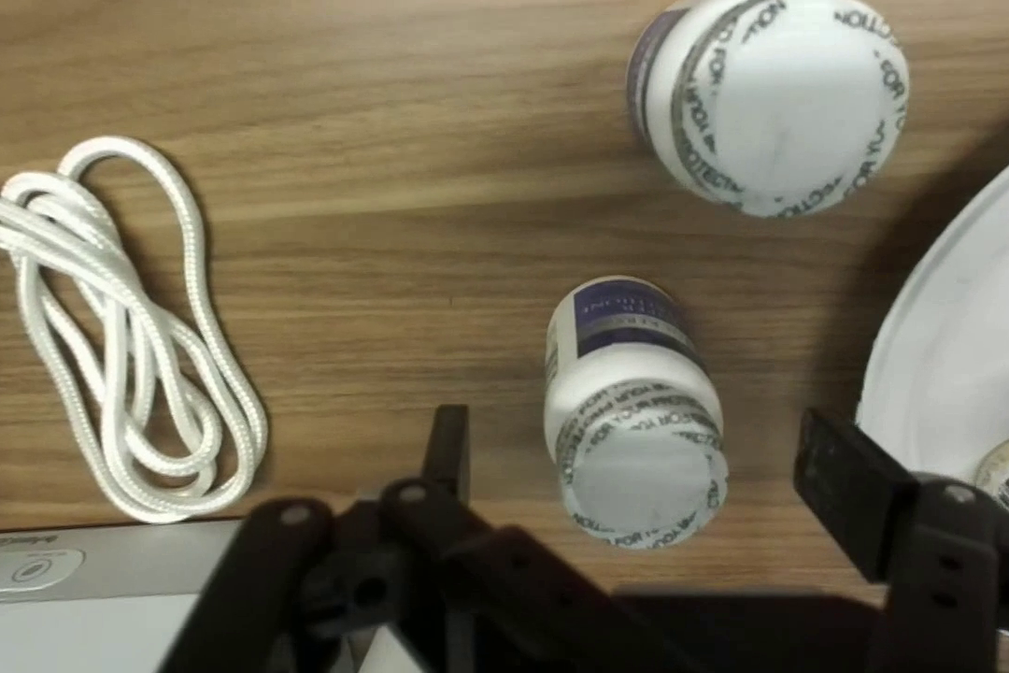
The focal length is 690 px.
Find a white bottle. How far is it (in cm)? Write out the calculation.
Location: (635, 398)
Endpoints: (544, 420), (720, 404)
Apparent size = √((720 − 544)² + (420 − 404)²) = 177 px
True size ≈ 4.3 cm
Distance = focal length × true size / apparent size = 690 × 4.3 / 177 = 16.8 cm
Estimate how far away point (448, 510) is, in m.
0.11
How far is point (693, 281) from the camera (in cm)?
22.4
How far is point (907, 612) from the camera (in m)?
0.08
